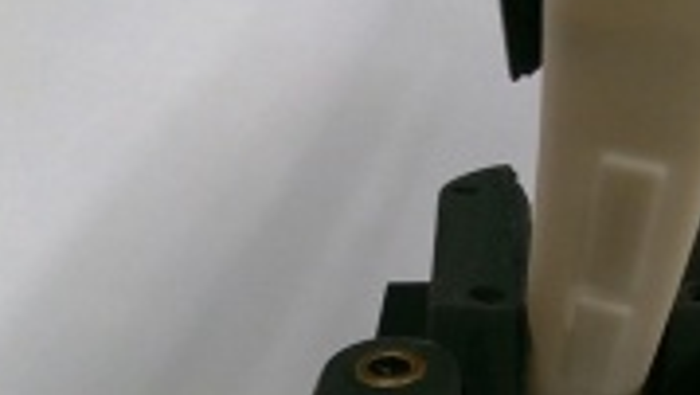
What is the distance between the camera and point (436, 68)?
0.348 metres

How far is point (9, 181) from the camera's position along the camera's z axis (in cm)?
28.0

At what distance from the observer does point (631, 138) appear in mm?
58

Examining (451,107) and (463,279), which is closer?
(463,279)

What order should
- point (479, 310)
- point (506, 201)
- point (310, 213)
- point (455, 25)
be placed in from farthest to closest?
point (455, 25) > point (310, 213) > point (506, 201) > point (479, 310)

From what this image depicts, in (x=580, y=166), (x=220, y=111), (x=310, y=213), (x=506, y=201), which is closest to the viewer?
(x=580, y=166)

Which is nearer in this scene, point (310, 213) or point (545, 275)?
point (545, 275)

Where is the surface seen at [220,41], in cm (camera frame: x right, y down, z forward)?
(-4.7, -5.9, 33.8)

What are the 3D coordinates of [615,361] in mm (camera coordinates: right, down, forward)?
(25, 16, 77)

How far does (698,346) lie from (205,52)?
0.278 meters

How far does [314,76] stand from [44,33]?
94 millimetres

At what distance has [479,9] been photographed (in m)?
0.380

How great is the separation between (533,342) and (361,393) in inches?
0.75

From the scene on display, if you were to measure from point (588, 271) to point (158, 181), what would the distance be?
234mm

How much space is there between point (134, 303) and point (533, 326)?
0.195 meters

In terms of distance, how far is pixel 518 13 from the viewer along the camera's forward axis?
5.34 inches

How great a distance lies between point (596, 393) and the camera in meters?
0.081

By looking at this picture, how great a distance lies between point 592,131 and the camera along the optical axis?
5.9cm

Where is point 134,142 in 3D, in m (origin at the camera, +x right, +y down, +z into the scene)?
(-0.069, -0.018, 0.298)

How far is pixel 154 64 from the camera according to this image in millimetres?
324

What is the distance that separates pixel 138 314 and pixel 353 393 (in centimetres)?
19.2

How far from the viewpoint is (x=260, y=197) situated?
0.290 meters

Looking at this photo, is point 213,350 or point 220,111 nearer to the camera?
point 213,350
